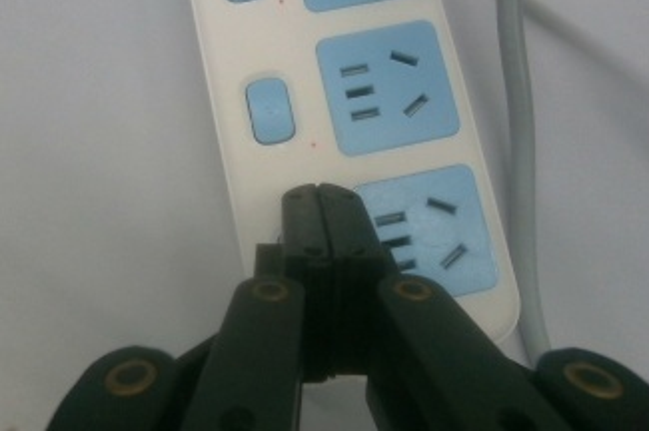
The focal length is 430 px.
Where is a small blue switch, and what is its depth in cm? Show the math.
Location: (270, 108)
Endpoints: (261, 78), (277, 142)
Size in pixels = sqrt((277 - 261)^2 + (142 - 78)^2) = 66 px
Physical size: about 1.8 cm
Depth = focal length * physical size / size in pixels = 430 * 1.8 / 66 = 11.7 cm
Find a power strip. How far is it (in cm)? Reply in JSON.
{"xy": [256, 50], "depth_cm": 12.1}
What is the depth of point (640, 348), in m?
0.140
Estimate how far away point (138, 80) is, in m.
0.149
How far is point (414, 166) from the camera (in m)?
0.117
